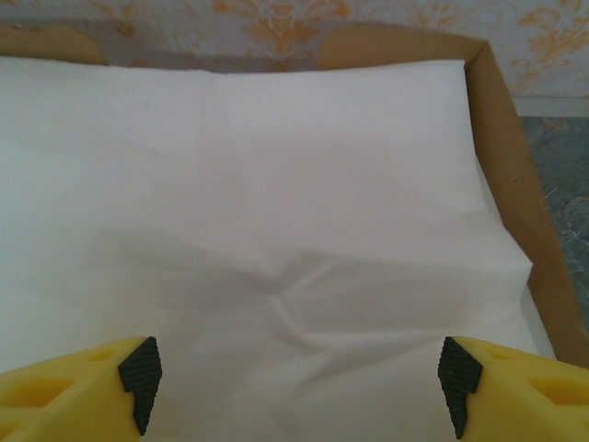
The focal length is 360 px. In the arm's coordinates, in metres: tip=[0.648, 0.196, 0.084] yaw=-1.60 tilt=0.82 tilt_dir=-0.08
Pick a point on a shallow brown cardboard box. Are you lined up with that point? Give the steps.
Shallow brown cardboard box: pixel (352, 46)
Spot straight below the gripper: (297, 353)
Gap right in the image ≈ 0.022 m
Gap up in the image ≈ 0.110 m
Image right, in the arm's axes = (cos(yaw), sin(yaw)) = (cos(-1.60), sin(-1.60)) = (-0.029, -1.000)
Image up, in the arm's axes = (-sin(yaw), cos(yaw)) = (1.000, -0.029)
Move = gap right * image right + gap up * image up = 0.022 * (-0.029, -1.000) + 0.110 * (1.000, -0.029) = (0.109, -0.025) m
Goal = tip + move = (0.648, 0.196) + (0.109, -0.025) = (0.757, 0.171) m
Length of the move = sqrt(0.109^2 + (-0.025)^2) = 0.112 m
Lined up (within 0.02 m)? 0.112 >= 0.02, so no
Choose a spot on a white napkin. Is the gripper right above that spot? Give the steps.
White napkin: pixel (295, 227)
Spot straight below the gripper: (297, 353)
Gap right in the image ≈ 0.000 m
Gap up in the image ≈ 0.037 m
Image right, in the arm's axes = (cos(yaw), sin(yaw)) = (cos(-1.60), sin(-1.60)) = (-0.029, -1.000)
Image up, in the arm's axes = (-sin(yaw), cos(yaw)) = (1.000, -0.029)
Move = gap right * image right + gap up * image up = 0.000 * (-0.029, -1.000) + 0.037 * (1.000, -0.029) = (0.037, -0.001) m
Goal = tip + move = (0.648, 0.196) + (0.037, -0.001) = (0.685, 0.195) m
Length of the move = sqrt(0.037^2 + (-0.001)^2) = 0.037 m
Lined up (within 0.02 m)? 0.037 >= 0.02, so no
